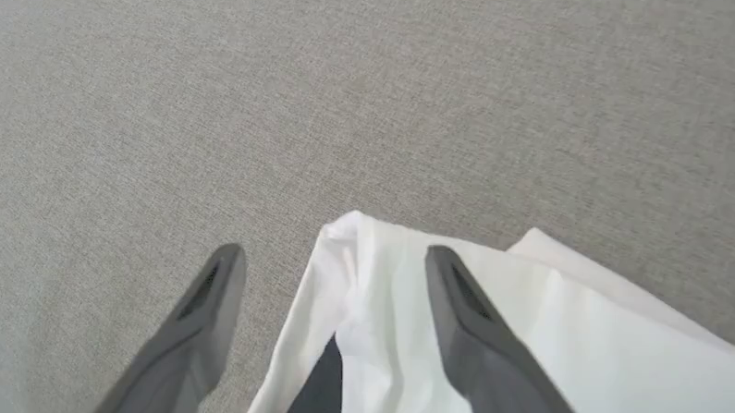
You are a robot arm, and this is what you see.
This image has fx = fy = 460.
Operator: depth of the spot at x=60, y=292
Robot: Looks like 27 centimeters.
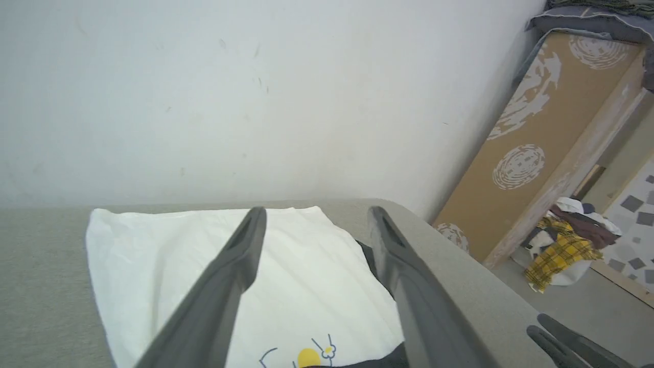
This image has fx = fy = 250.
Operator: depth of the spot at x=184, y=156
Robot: Looks like 51 centimeters.
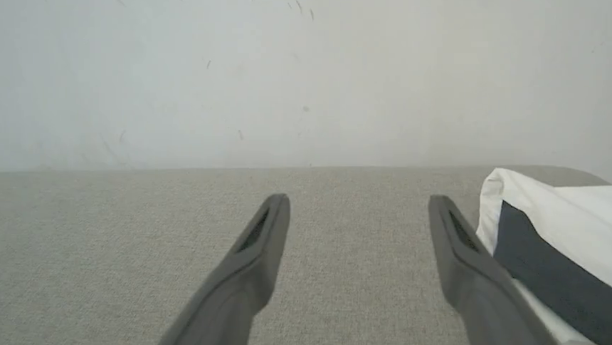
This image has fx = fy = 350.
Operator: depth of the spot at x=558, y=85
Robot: Looks like 52 centimeters.
